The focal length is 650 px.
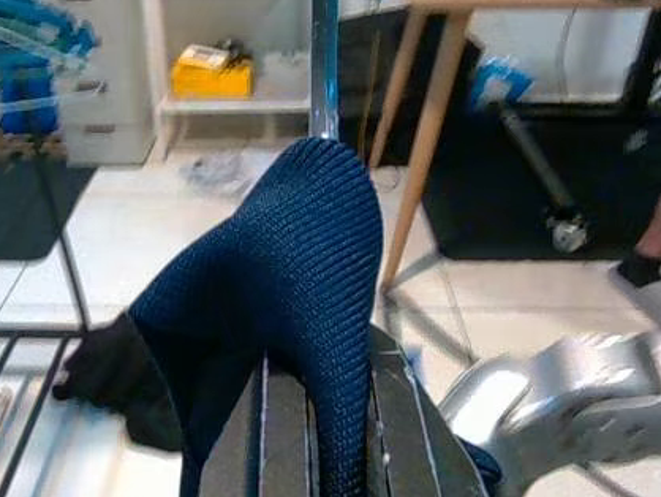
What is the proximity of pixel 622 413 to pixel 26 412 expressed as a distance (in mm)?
1187

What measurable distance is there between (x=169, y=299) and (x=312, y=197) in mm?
33

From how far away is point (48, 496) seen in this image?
1.096 meters

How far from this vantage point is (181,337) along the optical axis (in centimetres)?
10.9

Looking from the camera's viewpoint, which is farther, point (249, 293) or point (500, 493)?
point (500, 493)

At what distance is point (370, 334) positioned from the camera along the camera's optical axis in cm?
9.2

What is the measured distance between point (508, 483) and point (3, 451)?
43.14 inches

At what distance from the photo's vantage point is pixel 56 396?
124.7 centimetres

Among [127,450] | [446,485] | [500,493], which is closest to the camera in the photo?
[446,485]

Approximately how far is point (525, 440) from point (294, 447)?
0.939ft

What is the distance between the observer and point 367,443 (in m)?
0.079

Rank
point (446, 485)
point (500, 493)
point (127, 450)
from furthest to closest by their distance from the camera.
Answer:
point (127, 450) > point (500, 493) > point (446, 485)

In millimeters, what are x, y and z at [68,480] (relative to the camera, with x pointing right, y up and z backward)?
(-466, -414, -1126)

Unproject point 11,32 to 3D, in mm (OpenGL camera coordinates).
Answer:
(-415, 282, -791)

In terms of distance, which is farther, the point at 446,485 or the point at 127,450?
the point at 127,450

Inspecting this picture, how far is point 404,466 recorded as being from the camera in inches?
2.87

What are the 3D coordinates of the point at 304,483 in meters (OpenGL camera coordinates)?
(-0.003, -0.025, -0.070)

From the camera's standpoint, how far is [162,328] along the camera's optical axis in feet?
0.360

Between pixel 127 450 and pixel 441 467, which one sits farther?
pixel 127 450

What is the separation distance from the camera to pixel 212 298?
0.103 m

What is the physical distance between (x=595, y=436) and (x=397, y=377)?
0.284 m

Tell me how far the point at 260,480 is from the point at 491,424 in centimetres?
28.1

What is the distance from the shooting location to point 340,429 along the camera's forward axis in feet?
0.258
